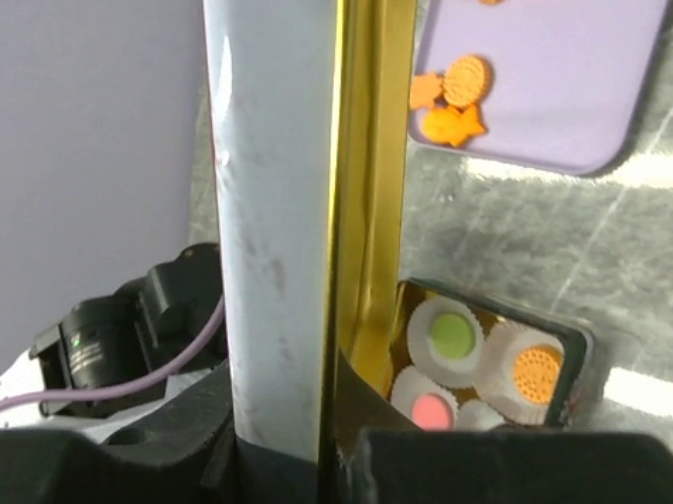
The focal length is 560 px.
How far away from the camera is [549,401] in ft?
1.503

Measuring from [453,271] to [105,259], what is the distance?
56.7 centimetres

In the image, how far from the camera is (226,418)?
0.082 meters

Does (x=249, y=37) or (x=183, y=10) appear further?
(x=183, y=10)

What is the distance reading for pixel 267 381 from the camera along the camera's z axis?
0.072m

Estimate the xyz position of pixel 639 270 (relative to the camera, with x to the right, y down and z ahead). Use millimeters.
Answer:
(231, 14, 431)

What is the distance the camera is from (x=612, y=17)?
0.445 m

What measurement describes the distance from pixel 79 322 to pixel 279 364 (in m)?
0.379

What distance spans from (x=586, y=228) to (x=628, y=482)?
0.467 m

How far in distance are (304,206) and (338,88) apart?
1.4 centimetres

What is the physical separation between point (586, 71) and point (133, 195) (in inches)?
26.46

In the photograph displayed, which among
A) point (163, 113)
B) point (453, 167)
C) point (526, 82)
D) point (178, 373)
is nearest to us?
point (178, 373)

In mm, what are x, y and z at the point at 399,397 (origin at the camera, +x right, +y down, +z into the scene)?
(64, 150, 571)

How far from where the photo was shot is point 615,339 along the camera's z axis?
44.2 cm

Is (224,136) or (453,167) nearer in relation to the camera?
(224,136)

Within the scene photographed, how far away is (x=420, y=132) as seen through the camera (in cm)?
57.6

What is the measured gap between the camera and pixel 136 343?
41.1 cm

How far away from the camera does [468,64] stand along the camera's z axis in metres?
0.524

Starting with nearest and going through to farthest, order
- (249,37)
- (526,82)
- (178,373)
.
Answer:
(249,37), (178,373), (526,82)

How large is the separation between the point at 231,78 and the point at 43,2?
0.862 meters

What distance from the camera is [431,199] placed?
1.872 ft

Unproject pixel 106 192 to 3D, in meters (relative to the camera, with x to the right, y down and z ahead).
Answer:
(-0.355, -0.092, 0.843)
